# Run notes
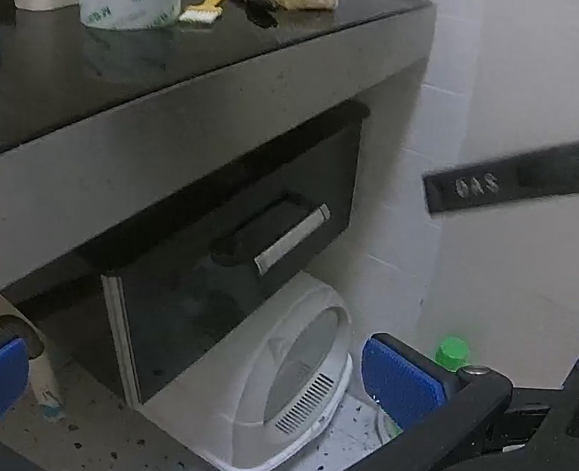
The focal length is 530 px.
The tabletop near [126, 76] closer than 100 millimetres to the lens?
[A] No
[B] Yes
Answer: [A]
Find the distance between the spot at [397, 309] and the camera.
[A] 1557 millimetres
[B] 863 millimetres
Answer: [B]
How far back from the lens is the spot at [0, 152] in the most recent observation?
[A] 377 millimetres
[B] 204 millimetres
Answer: [B]
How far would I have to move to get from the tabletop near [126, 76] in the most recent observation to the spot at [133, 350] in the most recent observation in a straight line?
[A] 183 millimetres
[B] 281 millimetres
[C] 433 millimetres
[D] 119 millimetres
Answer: [B]
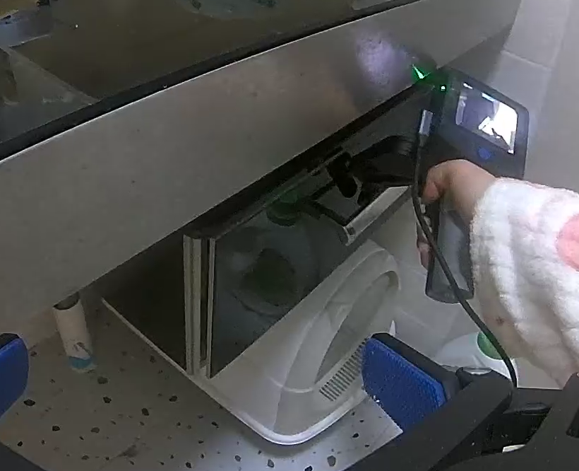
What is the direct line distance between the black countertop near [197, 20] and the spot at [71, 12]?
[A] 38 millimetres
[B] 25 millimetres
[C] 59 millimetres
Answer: [C]
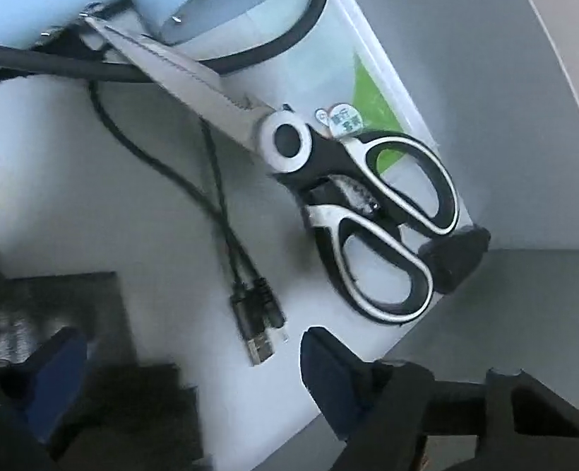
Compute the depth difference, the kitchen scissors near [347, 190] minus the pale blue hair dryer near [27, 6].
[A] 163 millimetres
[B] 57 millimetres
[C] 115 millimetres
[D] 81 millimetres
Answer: [D]
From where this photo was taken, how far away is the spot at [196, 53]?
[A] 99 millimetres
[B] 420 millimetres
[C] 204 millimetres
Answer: [C]
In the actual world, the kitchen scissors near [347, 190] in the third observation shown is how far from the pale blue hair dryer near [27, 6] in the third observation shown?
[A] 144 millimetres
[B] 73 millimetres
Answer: [A]
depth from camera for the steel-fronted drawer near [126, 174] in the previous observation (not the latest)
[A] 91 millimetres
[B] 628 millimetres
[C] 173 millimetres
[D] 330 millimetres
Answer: [C]
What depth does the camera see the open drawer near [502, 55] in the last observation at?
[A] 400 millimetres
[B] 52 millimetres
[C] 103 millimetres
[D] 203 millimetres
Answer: [D]
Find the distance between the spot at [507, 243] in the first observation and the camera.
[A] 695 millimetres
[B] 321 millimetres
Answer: [A]
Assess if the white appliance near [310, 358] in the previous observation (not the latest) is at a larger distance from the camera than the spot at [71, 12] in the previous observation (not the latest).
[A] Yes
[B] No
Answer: [A]
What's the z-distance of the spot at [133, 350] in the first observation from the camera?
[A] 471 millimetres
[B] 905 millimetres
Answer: [A]
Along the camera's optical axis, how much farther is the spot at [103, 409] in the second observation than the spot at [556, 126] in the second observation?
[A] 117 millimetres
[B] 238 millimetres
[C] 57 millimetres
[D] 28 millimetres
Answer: [B]
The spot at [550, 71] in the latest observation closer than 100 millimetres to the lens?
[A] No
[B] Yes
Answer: [A]
